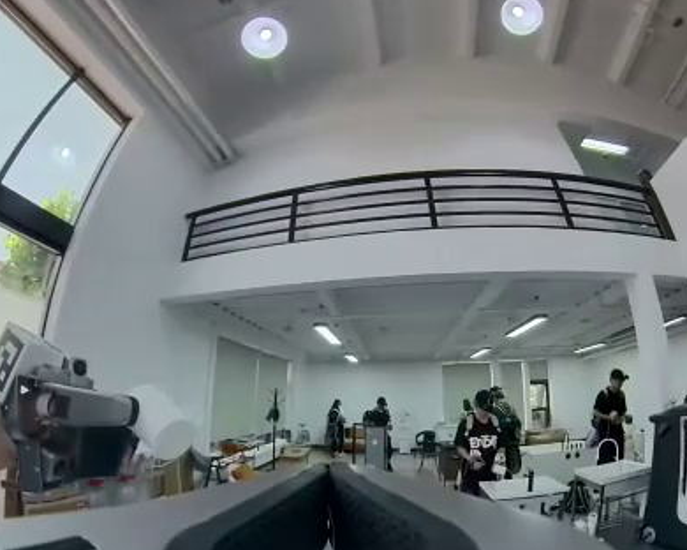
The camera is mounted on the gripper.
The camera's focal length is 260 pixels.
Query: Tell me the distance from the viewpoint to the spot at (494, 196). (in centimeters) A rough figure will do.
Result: 275 cm
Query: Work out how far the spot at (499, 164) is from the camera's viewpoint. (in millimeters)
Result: 3008 mm
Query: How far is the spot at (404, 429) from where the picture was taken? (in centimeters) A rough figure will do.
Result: 489 cm
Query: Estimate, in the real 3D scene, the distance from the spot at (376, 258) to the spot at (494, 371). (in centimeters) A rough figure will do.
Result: 487 cm
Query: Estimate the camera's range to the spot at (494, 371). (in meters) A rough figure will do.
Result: 5.38 m
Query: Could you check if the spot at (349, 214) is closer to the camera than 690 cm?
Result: yes
